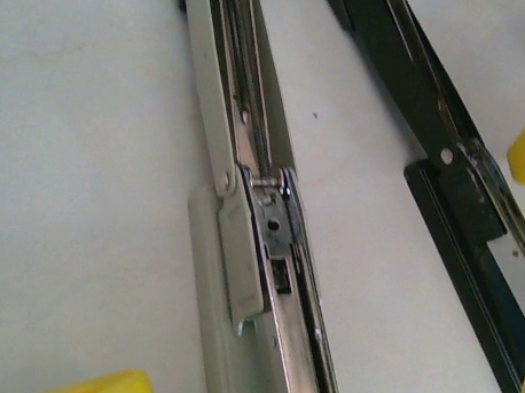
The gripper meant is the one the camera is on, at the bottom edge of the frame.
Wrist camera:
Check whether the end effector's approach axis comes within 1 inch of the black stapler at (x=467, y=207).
No.

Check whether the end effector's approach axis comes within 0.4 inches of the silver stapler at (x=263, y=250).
No.

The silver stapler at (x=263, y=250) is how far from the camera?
5.1 inches.

